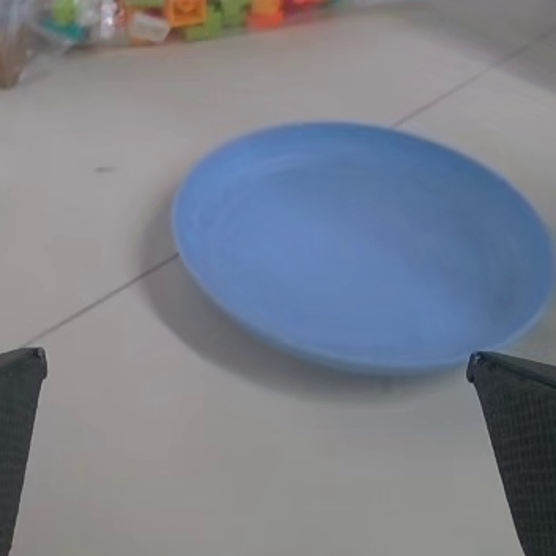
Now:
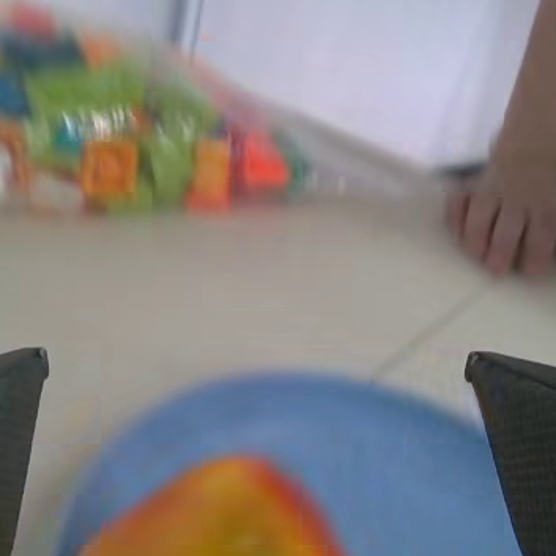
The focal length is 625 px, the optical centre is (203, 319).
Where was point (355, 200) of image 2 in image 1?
[391, 6]
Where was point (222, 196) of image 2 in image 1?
[277, 14]
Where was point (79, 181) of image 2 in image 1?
[165, 16]
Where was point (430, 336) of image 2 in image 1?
[431, 101]
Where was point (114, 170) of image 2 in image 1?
[189, 4]
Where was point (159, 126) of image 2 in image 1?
out of view
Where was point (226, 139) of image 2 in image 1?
out of view
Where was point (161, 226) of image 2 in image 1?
[229, 43]
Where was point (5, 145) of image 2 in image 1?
out of view
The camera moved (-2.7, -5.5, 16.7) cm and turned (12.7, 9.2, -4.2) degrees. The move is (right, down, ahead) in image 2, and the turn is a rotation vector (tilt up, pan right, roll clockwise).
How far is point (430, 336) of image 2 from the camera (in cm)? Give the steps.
In image 1: (431, 101)
Lens distortion: small
Corrected for the turn = (431, 101) rotated by (-12.7, -9.2, 4.2) degrees = (324, 266)
Disparity in x = 324 − 430 = -106 px
Pixels from centre = 324 − 203 = 121 px
Depth = (focal length × move right − pixels from centre × move ahead) ÷ disparity = (625 × (-2.7) − 121 × 16.7) ÷ (-106) = (-1687.5 − 2020.7) ÷ (-106) = -3708.2 ÷ (-106) = 35.0 cm
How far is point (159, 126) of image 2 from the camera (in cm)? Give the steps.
In image 1: out of view, so can't triangulate
Estimated depth ≈ 41.3 cm
